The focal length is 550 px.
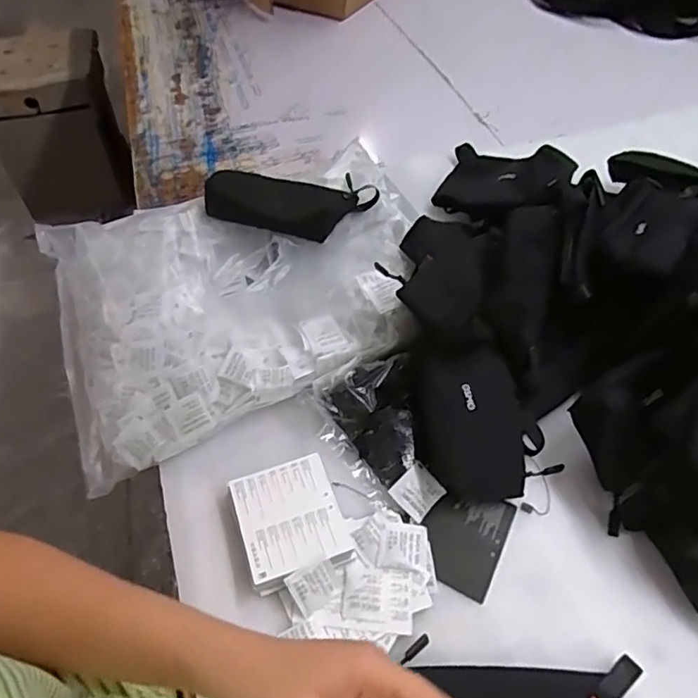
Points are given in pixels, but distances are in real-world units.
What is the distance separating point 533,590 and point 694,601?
0.413 ft

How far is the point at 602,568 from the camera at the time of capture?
0.513 m

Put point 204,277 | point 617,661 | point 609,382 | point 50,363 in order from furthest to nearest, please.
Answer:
point 50,363 → point 204,277 → point 609,382 → point 617,661

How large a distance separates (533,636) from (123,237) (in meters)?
0.599

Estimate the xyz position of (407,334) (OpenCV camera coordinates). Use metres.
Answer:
(0.062, -0.017, 0.602)

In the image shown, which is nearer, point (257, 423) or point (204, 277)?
point (257, 423)

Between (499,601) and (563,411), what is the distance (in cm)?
21.5

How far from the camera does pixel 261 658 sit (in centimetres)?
28.5

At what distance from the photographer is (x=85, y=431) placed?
59.4cm

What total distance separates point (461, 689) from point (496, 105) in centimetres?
139.1

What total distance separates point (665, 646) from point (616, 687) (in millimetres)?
62

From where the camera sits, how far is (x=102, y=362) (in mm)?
581

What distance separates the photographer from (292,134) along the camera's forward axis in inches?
38.88

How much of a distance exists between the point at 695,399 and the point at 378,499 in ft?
0.927

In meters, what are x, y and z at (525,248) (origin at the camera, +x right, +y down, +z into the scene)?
(0.189, -0.109, 0.605)

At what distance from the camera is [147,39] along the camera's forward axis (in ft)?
4.297

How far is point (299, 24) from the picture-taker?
1366 mm

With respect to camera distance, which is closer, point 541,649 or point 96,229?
point 541,649

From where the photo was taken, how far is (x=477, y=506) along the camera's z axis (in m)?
0.533

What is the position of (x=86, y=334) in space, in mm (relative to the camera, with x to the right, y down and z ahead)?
(-296, -17, 606)

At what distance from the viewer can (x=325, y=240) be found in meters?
0.691

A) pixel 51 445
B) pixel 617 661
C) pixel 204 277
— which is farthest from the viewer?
pixel 51 445

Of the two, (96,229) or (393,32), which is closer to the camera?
(96,229)
